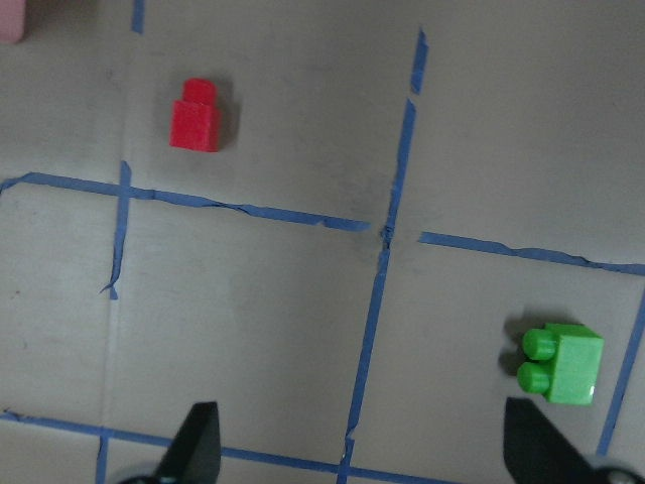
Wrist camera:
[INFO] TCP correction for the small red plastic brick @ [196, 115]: 11 cm left, then 13 cm up
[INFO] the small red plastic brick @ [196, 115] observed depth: 37 cm
